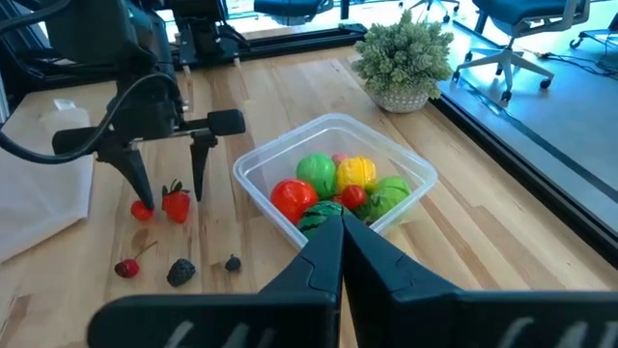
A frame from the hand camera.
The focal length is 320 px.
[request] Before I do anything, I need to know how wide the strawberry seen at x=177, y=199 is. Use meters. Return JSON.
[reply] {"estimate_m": 0.031}
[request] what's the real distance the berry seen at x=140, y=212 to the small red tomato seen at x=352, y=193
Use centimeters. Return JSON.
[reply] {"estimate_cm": 24.8}
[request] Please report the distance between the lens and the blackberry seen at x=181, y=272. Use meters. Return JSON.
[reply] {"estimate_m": 0.315}
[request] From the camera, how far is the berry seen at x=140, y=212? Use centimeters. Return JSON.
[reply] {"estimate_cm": 36.7}
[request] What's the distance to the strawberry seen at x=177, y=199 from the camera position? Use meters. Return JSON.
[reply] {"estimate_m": 0.368}
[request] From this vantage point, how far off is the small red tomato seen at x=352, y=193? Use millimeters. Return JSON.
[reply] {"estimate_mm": 342}
